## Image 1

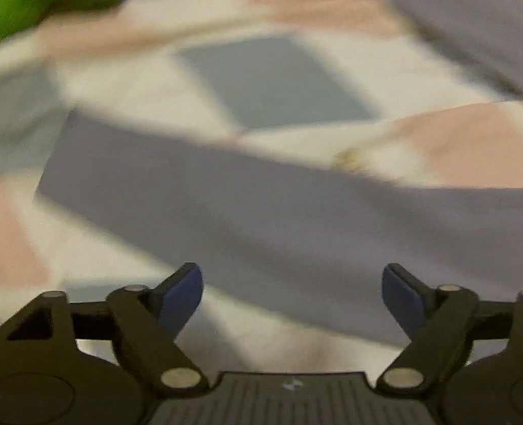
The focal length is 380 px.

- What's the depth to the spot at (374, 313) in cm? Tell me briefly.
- Roughly 30.0cm.
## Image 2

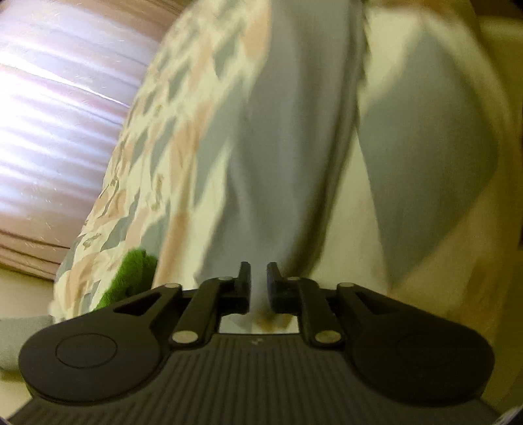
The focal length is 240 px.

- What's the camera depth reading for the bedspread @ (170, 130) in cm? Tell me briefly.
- About 50.4cm.
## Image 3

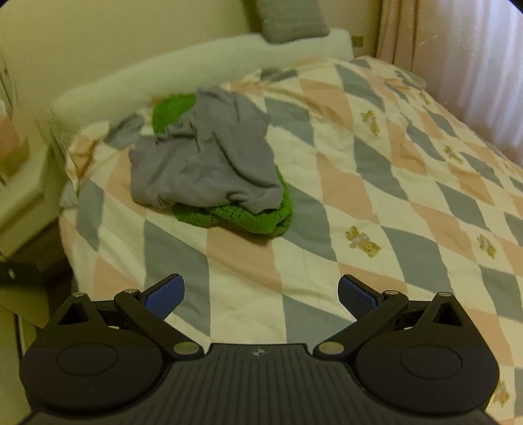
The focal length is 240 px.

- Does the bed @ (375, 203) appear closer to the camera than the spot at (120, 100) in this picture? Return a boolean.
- True
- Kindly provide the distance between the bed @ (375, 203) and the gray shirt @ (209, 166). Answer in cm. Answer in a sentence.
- The distance is about 36.8cm.
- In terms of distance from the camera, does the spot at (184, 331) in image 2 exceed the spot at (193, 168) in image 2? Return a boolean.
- False
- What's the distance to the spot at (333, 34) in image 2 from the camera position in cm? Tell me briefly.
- 19.6cm, roughly.
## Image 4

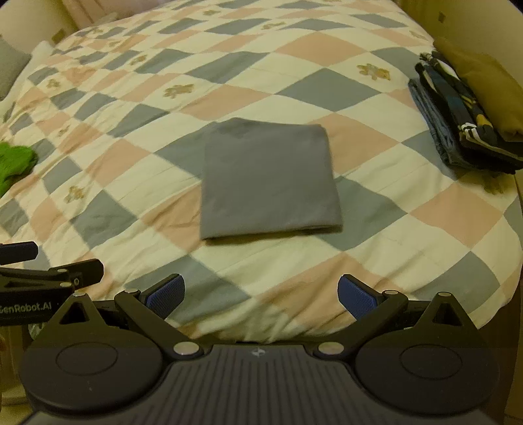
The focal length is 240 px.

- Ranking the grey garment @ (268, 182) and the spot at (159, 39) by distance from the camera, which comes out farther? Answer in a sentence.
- The farther one is the spot at (159, 39).
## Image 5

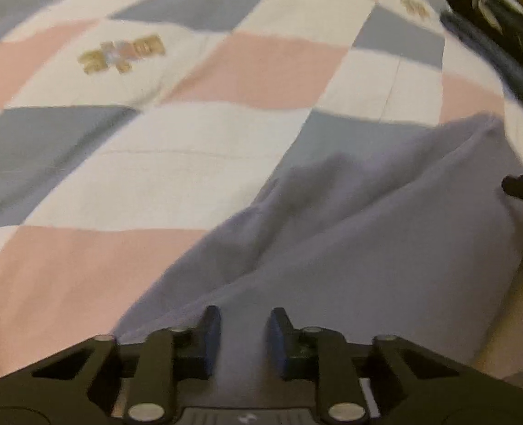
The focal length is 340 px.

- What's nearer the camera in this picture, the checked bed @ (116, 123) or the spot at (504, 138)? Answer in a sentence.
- That's the checked bed @ (116, 123).
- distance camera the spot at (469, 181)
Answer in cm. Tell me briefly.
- Close to 23.3cm.
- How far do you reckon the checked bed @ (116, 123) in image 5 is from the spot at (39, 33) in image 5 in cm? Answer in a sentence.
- It's about 18.5cm.
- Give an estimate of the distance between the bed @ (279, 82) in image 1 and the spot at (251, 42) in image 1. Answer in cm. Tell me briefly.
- Around 6.1cm, point to point.
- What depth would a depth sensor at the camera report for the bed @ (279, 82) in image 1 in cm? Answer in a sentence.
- The depth is 35.3cm.
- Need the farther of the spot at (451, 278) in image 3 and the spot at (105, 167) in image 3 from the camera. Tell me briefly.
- Probably the spot at (105, 167) in image 3.
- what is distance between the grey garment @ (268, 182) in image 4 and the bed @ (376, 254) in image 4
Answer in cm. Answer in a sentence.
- I'd say 19.8cm.
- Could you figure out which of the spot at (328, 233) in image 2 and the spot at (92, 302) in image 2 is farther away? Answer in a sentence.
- The spot at (92, 302) in image 2 is farther.
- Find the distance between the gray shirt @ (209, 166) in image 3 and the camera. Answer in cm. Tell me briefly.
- Depth: 40.7cm.
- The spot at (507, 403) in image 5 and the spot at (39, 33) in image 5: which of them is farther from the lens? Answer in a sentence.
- The spot at (39, 33) in image 5 is farther.
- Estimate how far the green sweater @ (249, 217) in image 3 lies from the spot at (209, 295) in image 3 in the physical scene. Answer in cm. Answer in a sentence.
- It comes to 13.9cm.
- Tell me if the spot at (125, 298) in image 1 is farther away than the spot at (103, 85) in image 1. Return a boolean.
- False
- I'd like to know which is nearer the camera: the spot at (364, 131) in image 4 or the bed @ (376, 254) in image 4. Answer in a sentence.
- I'd say the bed @ (376, 254) in image 4.
